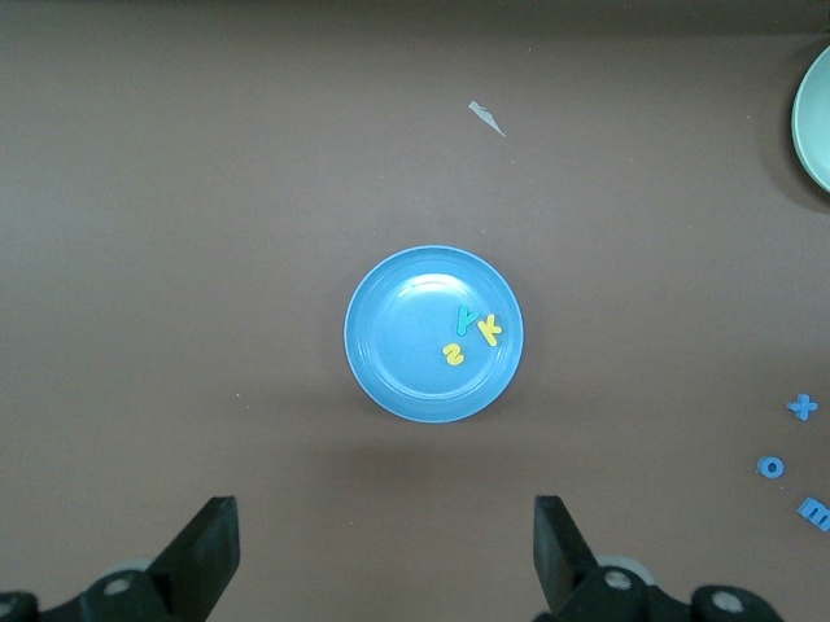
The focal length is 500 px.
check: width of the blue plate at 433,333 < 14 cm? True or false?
false
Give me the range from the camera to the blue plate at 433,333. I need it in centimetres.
57.4 cm
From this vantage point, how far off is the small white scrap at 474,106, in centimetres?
56.9 cm
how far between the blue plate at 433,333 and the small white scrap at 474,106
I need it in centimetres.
26.2 cm
